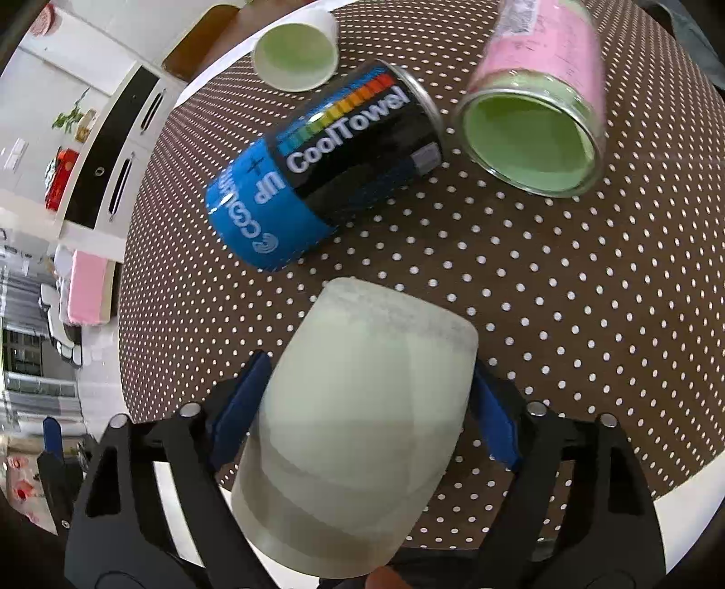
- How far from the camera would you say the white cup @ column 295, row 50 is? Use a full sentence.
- The white cup @ column 295, row 50 has a depth from the camera of 17.4cm.
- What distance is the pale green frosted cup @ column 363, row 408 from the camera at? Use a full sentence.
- The pale green frosted cup @ column 363, row 408 has a depth from the camera of 7.5cm.
